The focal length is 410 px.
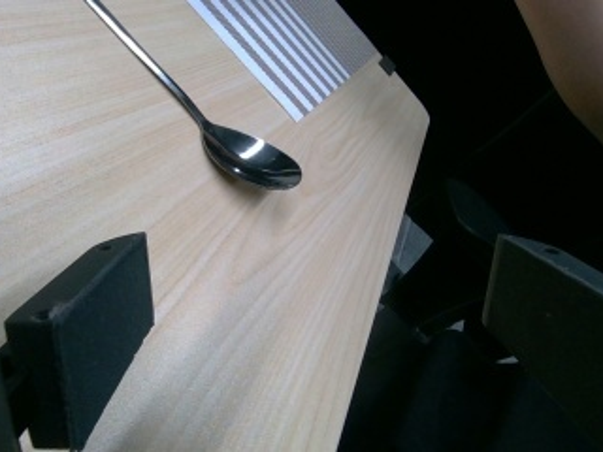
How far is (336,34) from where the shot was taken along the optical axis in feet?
1.37

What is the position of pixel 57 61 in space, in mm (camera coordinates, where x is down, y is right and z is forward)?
(-63, -94, 152)

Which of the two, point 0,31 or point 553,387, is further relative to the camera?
point 0,31

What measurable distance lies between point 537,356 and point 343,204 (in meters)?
0.17

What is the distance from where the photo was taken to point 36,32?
152mm

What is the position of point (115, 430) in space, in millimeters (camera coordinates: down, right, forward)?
(53, -48, 104)

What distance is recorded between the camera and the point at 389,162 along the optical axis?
33.7cm

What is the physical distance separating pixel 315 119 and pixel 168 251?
17.0 centimetres

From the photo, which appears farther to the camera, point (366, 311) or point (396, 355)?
point (396, 355)

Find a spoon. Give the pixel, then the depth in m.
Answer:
(251,161), 0.184 m

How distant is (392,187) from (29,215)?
9.84 inches

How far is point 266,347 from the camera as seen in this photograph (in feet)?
0.50

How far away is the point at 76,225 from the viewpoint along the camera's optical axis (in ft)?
0.41

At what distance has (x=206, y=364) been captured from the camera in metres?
0.13

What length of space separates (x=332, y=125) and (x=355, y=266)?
0.394 feet

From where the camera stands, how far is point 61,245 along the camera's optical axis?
0.387 feet

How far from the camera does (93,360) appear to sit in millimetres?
68

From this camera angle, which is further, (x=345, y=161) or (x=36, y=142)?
(x=345, y=161)
